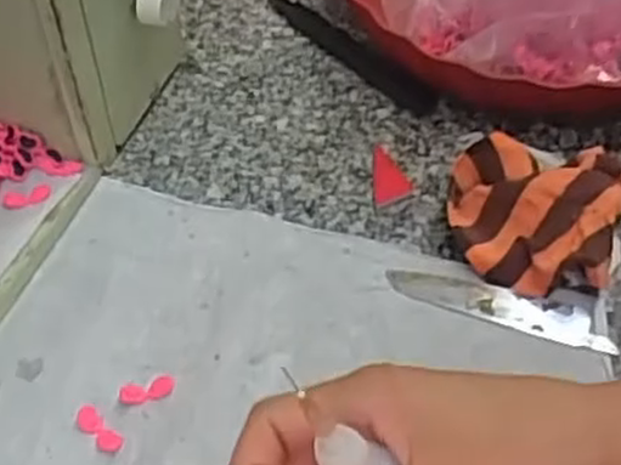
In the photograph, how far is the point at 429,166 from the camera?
0.484m

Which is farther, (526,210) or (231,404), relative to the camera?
(526,210)

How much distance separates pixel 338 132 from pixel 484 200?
9.9 cm

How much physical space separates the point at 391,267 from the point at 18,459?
0.196 metres

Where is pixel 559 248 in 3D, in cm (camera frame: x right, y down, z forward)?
(11.5, 0.7, 42.0)

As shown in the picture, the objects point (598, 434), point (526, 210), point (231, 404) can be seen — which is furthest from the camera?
point (526, 210)

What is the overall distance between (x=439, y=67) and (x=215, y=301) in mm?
172

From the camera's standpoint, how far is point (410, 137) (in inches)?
19.60

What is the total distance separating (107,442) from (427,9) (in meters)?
0.299

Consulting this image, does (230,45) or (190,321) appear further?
(230,45)

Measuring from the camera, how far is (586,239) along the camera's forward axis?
41.7 centimetres

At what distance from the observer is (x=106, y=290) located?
0.427 meters

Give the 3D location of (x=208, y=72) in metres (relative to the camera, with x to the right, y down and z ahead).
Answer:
(-0.062, -0.097, 0.534)

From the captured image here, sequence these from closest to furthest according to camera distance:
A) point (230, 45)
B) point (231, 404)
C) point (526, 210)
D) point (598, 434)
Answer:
point (598, 434), point (231, 404), point (526, 210), point (230, 45)

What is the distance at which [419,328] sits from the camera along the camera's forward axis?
0.417 m

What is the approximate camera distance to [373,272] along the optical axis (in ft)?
1.433

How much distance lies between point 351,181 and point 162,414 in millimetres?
166

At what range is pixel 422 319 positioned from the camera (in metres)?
0.420

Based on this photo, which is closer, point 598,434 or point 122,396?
point 598,434

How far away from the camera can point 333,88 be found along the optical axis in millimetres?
523

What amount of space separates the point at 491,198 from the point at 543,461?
0.191 meters

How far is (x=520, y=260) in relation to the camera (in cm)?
42.9

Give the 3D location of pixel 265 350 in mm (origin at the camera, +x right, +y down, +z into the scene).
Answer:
(-21, 55, 408)
